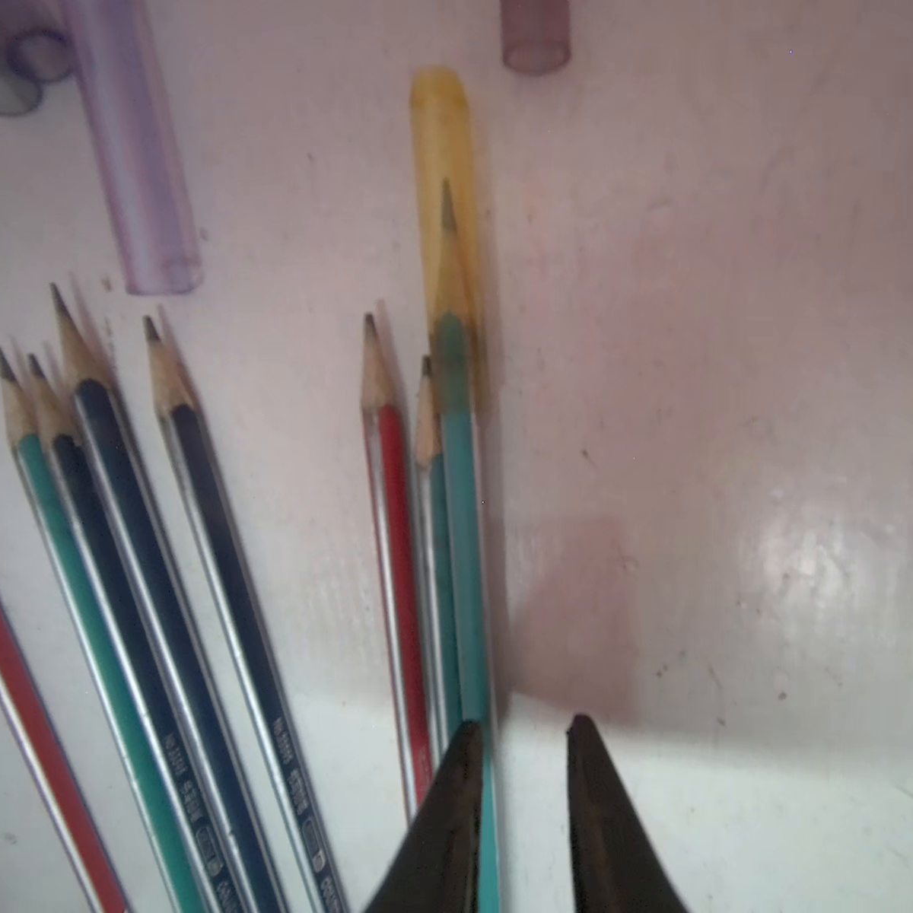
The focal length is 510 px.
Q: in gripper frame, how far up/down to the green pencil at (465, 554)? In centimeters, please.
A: 2.7 cm up.
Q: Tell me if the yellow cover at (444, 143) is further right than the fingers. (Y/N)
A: N.
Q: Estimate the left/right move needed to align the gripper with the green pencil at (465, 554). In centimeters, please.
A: 1.4 cm to the left.
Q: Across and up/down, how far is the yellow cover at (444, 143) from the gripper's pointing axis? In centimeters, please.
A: 1.5 cm to the left, 9.3 cm up.
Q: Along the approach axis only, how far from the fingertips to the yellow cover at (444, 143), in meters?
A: 0.034 m.
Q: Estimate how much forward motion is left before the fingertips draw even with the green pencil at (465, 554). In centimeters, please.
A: 1.9 cm.
